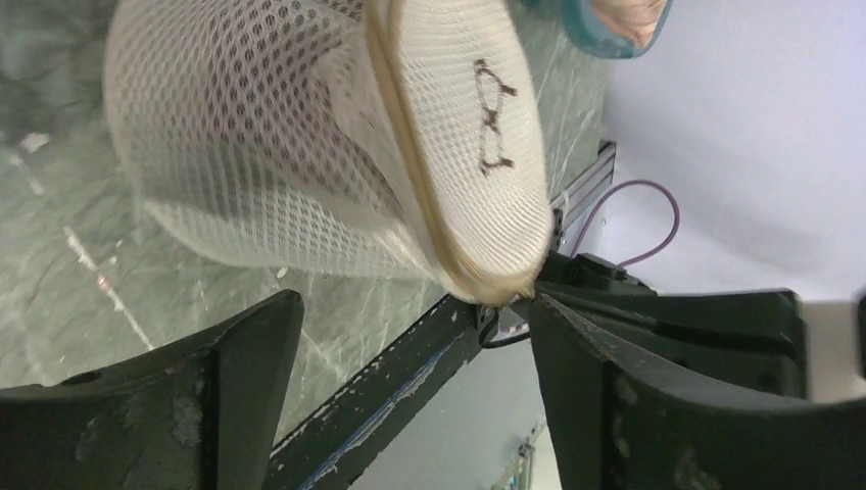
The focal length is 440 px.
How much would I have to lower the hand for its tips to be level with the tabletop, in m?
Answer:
0.150
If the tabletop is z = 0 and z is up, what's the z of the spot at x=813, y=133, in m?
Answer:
0.235
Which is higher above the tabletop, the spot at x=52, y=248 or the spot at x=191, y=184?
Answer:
spot at x=191, y=184
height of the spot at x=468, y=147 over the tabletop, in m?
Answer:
0.129
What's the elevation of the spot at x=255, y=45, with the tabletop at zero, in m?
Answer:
0.098
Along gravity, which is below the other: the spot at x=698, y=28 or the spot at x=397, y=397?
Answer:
spot at x=397, y=397
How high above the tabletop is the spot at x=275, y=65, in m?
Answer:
0.104
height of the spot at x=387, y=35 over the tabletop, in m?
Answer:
0.123
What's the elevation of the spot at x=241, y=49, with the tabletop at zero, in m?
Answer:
0.095
